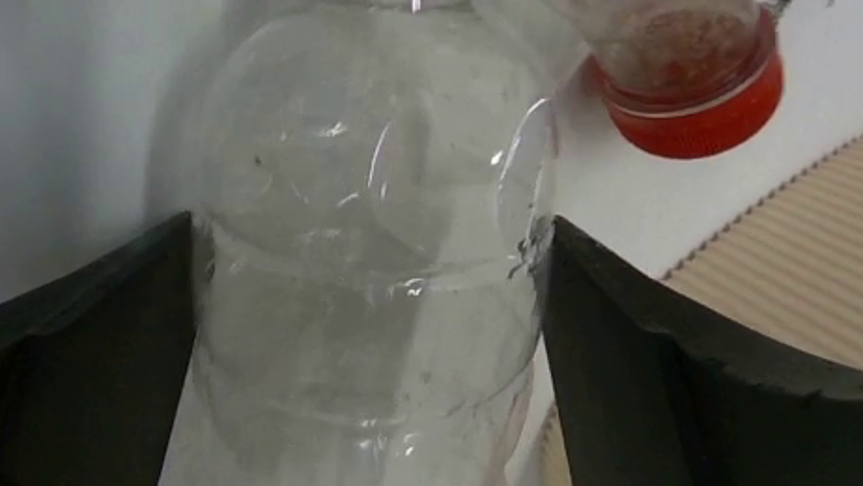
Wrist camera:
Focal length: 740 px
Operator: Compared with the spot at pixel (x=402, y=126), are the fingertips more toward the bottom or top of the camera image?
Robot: bottom
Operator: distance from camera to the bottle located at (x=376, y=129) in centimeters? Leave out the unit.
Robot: 10.6
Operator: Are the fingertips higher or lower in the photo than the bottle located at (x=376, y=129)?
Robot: lower
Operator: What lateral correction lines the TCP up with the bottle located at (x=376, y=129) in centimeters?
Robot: right 0.3
